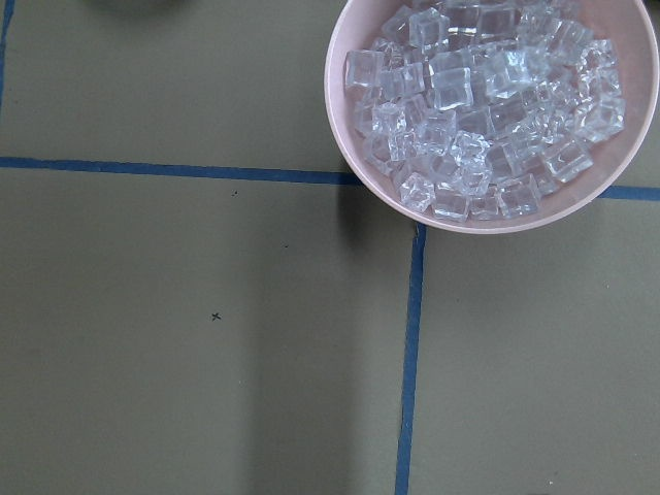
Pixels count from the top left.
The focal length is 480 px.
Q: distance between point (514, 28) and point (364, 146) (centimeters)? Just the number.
13.1
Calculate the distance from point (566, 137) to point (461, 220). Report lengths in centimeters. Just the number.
8.9
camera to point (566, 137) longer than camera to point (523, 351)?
nope
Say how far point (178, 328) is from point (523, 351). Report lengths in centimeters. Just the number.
28.8
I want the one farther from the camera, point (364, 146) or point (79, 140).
point (79, 140)
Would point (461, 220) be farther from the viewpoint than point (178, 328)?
nope
